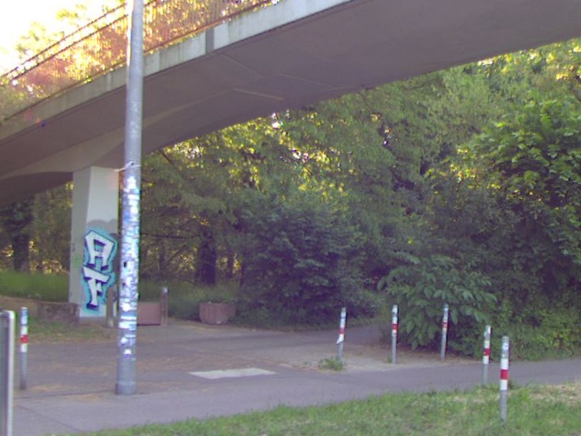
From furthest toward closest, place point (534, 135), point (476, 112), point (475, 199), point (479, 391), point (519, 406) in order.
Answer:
point (476, 112) → point (534, 135) → point (475, 199) → point (479, 391) → point (519, 406)

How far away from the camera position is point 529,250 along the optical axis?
652 inches

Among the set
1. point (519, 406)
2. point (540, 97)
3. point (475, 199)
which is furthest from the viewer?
point (540, 97)

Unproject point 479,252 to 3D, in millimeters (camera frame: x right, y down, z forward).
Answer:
(3839, 645, 16422)

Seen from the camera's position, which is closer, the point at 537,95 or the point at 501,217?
the point at 501,217

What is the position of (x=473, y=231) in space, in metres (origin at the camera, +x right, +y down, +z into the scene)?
(3.84, 0.27, 16.97)

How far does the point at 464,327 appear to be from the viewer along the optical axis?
16.1 m

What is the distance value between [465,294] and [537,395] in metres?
5.45

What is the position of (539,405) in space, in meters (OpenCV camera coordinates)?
(3.01, 2.08, 9.83)

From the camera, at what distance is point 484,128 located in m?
22.2

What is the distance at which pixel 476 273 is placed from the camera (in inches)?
620

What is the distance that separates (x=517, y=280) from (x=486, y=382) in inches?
222

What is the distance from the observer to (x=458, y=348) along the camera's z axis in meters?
16.0

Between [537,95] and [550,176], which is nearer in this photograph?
[550,176]

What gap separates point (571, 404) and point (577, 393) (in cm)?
108

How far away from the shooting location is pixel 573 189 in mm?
17040

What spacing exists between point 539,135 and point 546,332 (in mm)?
4139

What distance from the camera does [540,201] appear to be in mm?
16705

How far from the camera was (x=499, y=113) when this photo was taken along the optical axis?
75.5ft

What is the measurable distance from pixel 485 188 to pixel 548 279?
263cm

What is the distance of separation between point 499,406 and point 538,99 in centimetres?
1104

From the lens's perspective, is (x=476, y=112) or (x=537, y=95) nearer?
(x=537, y=95)

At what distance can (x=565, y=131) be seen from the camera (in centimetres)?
1850
